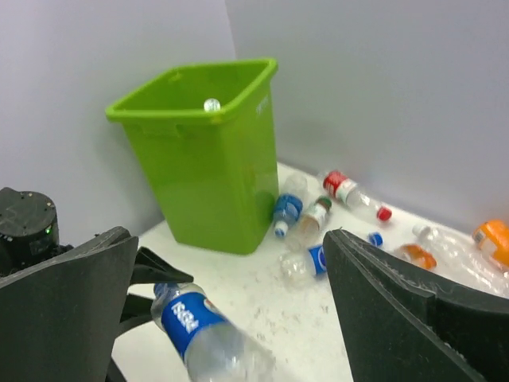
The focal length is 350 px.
Compared with the spot now at the image centre, does the red cap located at column 384, row 215 slip out of the picture earlier or later when the camera turns right?
Later.
To touch the red cap located at column 384, row 215, would the camera have to travel farther than the bottle located at column 222, row 356 is from it?
Yes.
If the red cap located at column 384, row 215 and the bottle located at column 222, row 356 swapped places, which one would move rightward in the picture, the bottle located at column 222, row 356 or the red cap located at column 384, row 215?
The bottle.
